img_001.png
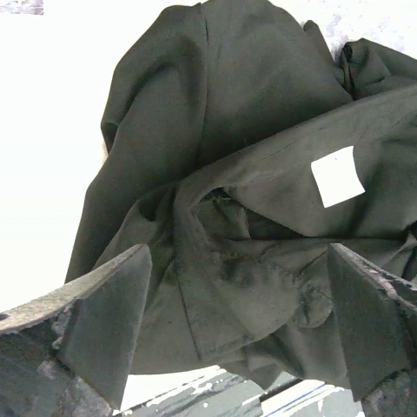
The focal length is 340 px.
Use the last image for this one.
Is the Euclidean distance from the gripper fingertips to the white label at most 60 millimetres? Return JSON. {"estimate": false}
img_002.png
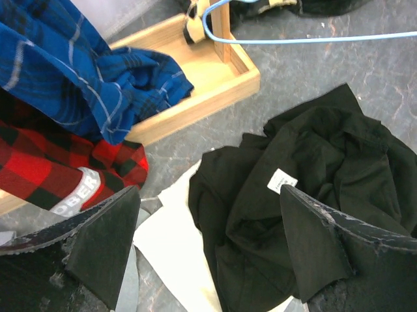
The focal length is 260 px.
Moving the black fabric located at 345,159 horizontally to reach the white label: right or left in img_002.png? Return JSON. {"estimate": "left"}
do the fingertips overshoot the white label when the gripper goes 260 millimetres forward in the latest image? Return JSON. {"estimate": true}
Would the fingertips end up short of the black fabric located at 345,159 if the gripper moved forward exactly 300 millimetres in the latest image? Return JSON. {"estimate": false}
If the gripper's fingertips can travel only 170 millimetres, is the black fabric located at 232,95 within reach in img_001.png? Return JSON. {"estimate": true}
